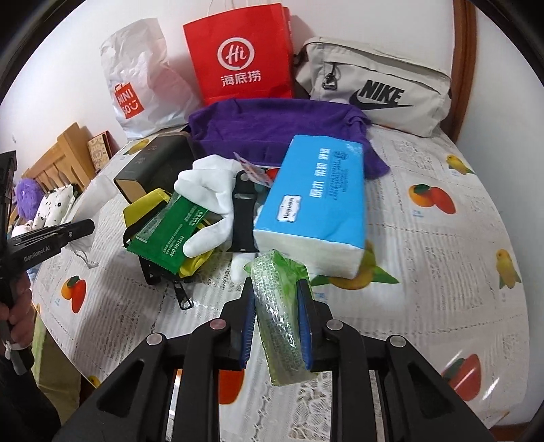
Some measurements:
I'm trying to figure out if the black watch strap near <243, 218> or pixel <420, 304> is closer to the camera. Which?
pixel <420, 304>

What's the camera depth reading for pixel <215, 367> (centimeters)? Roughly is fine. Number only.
6

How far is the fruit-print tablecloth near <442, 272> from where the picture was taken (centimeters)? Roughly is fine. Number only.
17

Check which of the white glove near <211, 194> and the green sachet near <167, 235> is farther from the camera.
white glove

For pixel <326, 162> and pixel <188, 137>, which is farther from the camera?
pixel <188, 137>

